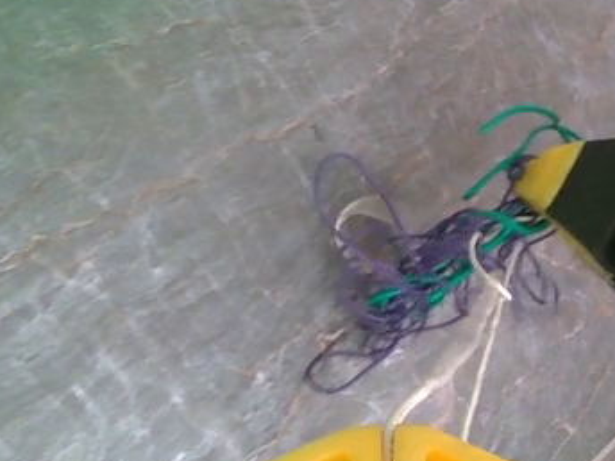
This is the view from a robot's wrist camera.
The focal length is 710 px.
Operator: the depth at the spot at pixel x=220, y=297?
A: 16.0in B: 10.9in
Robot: B: 10.9in
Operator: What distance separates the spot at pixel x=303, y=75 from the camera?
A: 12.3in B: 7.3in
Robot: A: 12.3in
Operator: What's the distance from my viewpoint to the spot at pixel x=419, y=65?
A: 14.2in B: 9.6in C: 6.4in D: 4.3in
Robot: A: 14.2in
